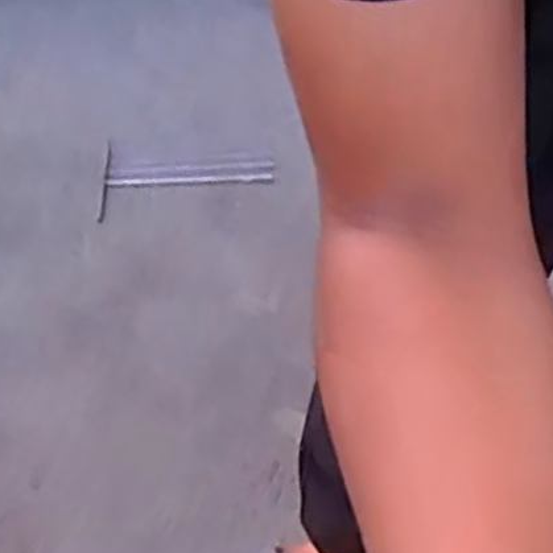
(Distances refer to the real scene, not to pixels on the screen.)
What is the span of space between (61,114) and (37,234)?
0.831ft

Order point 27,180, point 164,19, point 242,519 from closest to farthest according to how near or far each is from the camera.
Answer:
point 242,519
point 27,180
point 164,19

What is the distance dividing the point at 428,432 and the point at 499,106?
0.122 meters

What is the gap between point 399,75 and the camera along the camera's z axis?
33.6 centimetres

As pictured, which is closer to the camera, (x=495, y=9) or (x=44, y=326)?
(x=495, y=9)

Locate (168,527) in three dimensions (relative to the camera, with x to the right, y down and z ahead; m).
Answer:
(-0.128, 0.298, 1.156)

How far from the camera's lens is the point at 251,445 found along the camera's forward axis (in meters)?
1.237

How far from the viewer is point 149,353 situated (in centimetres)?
133.6

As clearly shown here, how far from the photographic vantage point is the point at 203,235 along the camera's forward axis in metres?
1.473

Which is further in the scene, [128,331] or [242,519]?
[128,331]

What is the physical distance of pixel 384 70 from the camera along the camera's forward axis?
0.335m

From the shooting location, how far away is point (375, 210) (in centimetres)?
37.0

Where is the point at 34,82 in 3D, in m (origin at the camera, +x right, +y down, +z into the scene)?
(-0.406, -0.325, 1.684)

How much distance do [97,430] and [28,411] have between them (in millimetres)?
100

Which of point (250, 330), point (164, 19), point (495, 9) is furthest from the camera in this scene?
point (164, 19)

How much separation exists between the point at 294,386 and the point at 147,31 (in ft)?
2.551

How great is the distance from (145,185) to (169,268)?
189mm

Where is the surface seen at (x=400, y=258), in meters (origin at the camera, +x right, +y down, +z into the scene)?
(0.046, -0.007, 0.370)

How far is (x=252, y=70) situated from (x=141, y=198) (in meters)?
0.330

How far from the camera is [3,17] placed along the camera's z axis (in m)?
1.740

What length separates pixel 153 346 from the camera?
134.3cm

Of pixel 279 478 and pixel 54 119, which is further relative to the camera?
pixel 54 119

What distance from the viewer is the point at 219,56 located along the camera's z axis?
5.653ft
